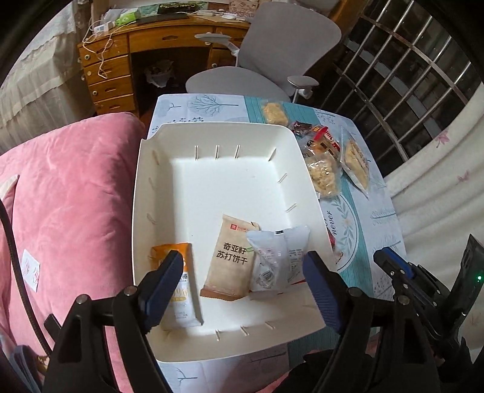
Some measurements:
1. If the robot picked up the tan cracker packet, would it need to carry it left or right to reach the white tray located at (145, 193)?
left
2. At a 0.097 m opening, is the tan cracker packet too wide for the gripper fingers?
no
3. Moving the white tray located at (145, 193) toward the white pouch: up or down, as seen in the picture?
down
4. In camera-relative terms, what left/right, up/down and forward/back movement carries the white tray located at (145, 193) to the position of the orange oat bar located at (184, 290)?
right: 0.058 m, down: 0.129 m, back: 0.012 m
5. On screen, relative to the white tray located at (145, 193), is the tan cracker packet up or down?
down
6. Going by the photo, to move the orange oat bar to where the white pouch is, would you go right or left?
right
